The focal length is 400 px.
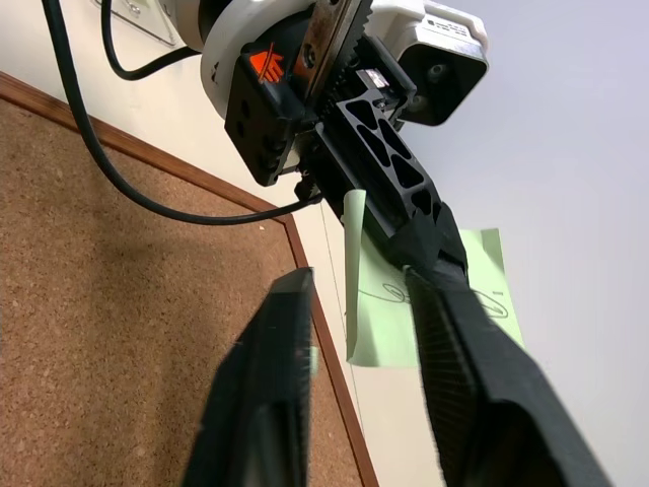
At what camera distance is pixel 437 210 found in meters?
0.122

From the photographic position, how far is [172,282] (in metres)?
0.226

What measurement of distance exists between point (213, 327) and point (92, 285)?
2.80 inches

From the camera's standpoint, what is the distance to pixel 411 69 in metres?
0.156

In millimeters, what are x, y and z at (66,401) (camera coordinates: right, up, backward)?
(-99, -60, -152)

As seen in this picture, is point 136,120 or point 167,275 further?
point 136,120

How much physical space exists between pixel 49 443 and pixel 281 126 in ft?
0.455

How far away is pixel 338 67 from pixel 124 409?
160 mm

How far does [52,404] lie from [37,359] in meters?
0.018

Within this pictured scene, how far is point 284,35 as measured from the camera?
5.23 inches

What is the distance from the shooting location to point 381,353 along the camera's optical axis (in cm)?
11.1

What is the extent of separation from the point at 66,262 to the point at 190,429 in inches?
3.82

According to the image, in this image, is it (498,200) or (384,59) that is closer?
(384,59)

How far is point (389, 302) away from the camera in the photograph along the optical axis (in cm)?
11.8

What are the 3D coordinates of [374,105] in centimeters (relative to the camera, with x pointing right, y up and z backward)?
(1.7, 4.5, -12.8)

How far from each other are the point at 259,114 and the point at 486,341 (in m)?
0.099

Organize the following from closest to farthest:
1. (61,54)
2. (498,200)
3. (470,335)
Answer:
(470,335) < (61,54) < (498,200)

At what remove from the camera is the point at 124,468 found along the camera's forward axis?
156 millimetres

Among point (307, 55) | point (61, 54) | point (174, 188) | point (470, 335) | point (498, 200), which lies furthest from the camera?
point (498, 200)

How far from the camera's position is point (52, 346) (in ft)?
0.519

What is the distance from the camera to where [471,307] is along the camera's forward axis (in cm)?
7.2

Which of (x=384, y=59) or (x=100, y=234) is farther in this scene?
(x=100, y=234)

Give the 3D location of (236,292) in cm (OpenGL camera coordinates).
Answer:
(-5.7, -3.2, -26.7)
